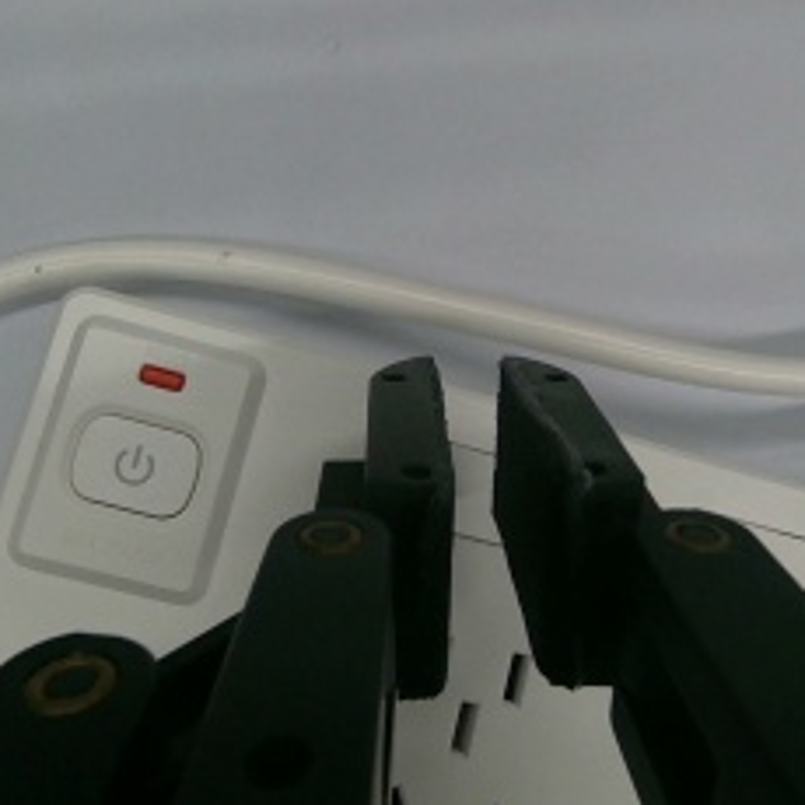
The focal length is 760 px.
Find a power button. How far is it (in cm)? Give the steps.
Position in the image: (134, 460)
Edge pixels: (75, 452), (194, 481)
Size in the image = sqrt((194 - 75)**2 + (481 - 452)**2) = 122 px
Physical size ~ 1.8 cm
Depth = focal length * physical size / size in the image = 760 * 1.8 / 122 = 11.2 cm
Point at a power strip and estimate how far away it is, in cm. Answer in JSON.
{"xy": [187, 425], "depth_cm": 11.4}
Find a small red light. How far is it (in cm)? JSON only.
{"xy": [155, 376], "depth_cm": 11.4}
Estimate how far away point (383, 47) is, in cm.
15.4
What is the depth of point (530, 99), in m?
0.157
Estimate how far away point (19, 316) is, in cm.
13.7
